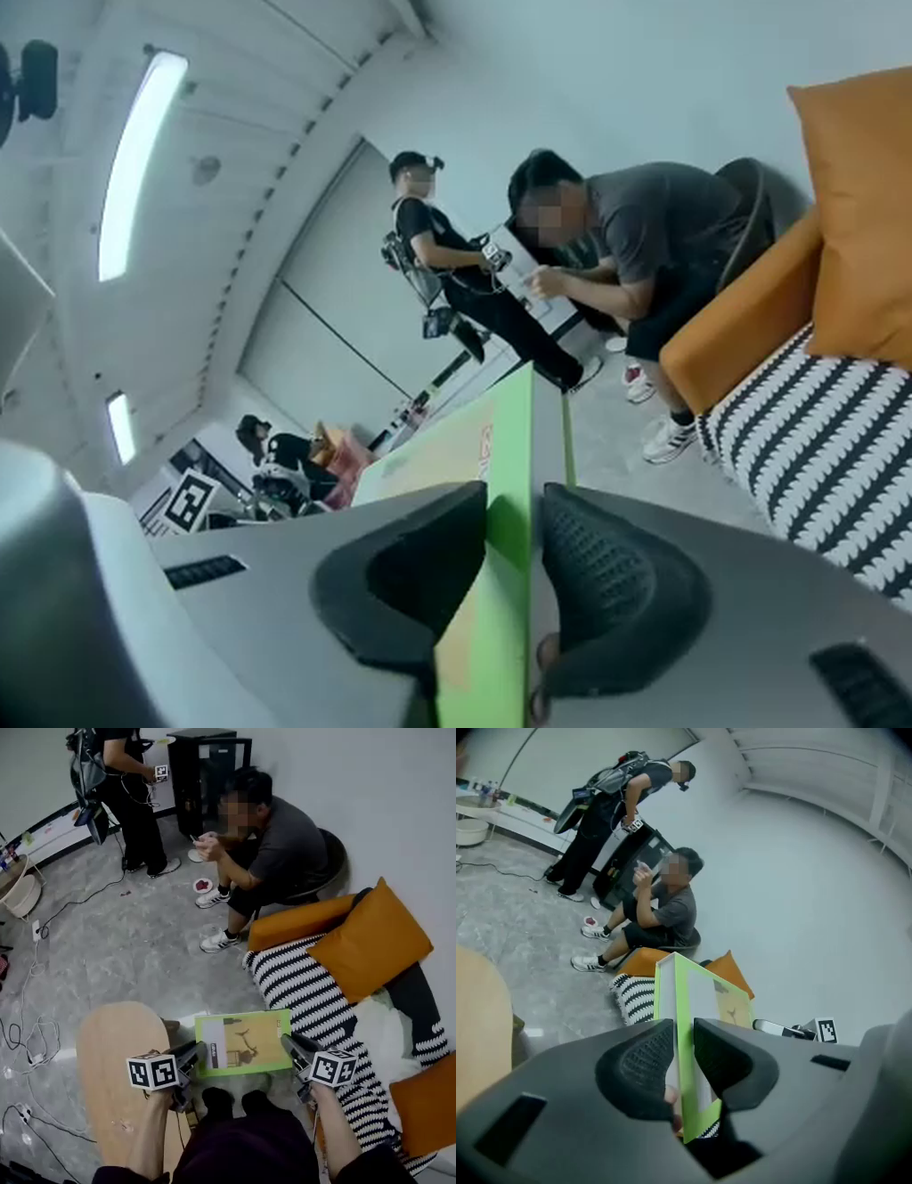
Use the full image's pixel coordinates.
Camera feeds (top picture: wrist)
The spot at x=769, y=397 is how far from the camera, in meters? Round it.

Its depth is about 0.35 m.

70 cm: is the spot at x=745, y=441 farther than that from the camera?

no

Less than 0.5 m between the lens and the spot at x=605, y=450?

no

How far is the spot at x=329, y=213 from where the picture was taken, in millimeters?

Maybe 2778 mm.

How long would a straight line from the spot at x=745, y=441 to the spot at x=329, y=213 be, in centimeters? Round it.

It's about 356 cm.

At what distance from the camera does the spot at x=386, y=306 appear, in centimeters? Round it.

Its depth is about 311 cm.

